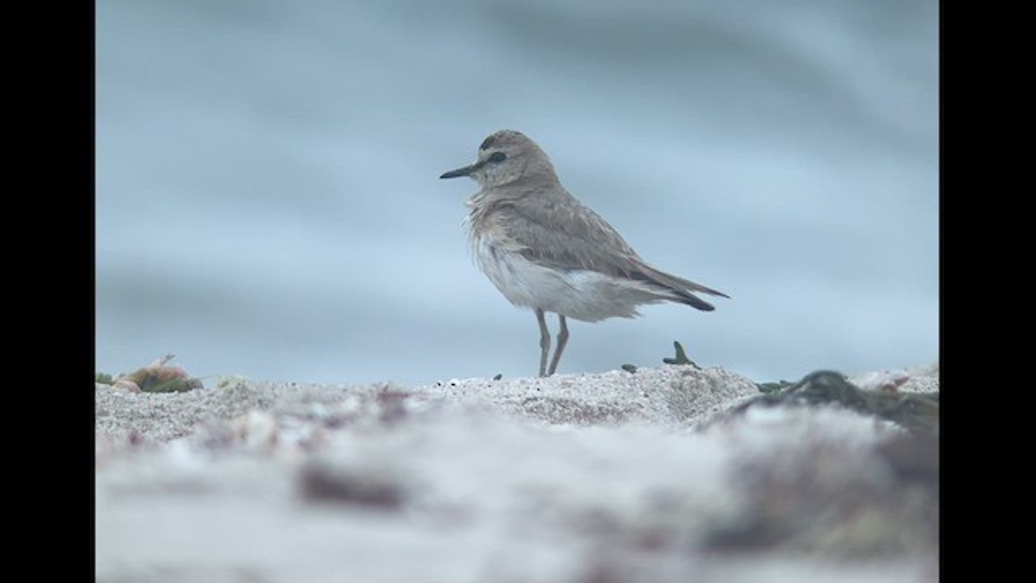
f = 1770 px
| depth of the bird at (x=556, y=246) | 118 cm |
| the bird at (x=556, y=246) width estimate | 8 cm |
